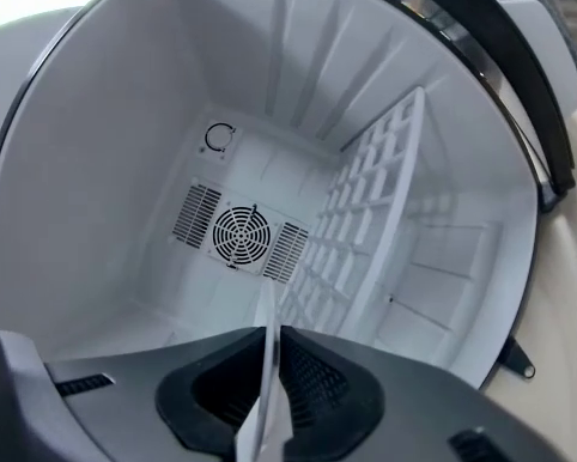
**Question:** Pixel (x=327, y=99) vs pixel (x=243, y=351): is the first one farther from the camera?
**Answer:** yep

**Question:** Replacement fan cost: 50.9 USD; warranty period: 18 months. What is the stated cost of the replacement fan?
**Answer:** The replacement fan costs 50.9 USD.

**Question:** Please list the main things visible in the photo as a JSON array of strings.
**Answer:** ["white compartment", "round fan grille", "slotted vents", "white lattice divider", "black handle", "dark gripper"]

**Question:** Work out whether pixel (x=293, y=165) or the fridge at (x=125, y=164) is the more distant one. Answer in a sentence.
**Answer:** The farther one is pixel (x=293, y=165).

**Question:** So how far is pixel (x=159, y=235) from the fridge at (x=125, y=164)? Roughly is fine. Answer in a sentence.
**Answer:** The distance is about 12 centimeters.

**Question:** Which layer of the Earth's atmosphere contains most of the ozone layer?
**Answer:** Most of the ozone layer lies within the stratosphere.

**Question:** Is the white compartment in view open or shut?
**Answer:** Open

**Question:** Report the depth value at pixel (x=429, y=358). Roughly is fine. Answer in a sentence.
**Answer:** The camera is 16 centimeters from pixel (x=429, y=358).

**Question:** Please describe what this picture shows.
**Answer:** The picture shows the inside of an open white compartment with a round fan grille and slotted vents on its far wall, a white lattice divider, and part of a dark gripper in the foreground.

